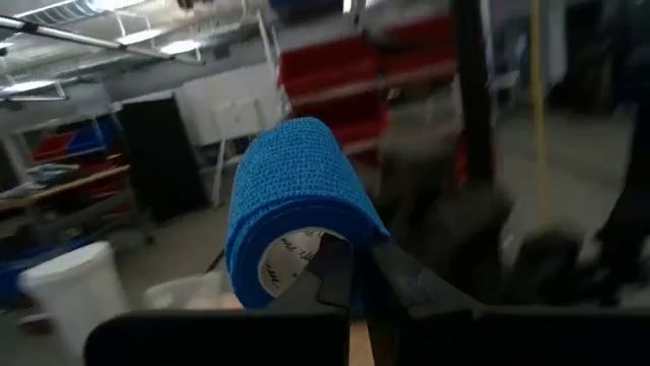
sensor-to-point (48, 71) distance: 4.81 metres
true distance point (48, 71) to the hollow coil at (289, 198): 6.48 metres
Distance (point (271, 188), point (100, 192)): 4.38 metres
the hollow coil at (289, 198) or point (304, 149) farther away: Point (304, 149)
foreground pick, point (271, 188) vs point (337, 297): Point (337, 297)
